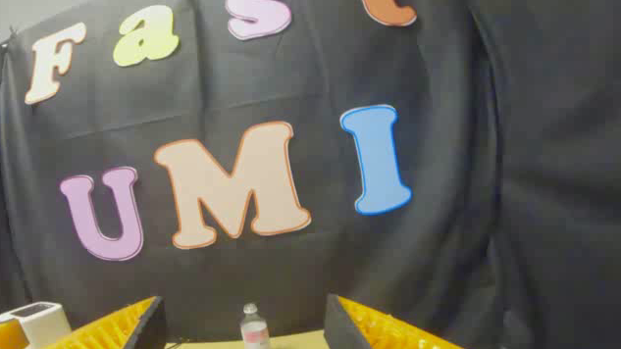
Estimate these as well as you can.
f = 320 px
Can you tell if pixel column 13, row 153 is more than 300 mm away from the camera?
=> yes
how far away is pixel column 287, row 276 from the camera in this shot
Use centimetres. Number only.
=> 78.2
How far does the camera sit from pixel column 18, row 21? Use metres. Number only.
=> 0.722
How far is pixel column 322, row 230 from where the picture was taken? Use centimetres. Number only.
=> 79.3
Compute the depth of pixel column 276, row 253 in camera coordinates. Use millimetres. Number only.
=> 780
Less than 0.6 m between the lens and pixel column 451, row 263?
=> no
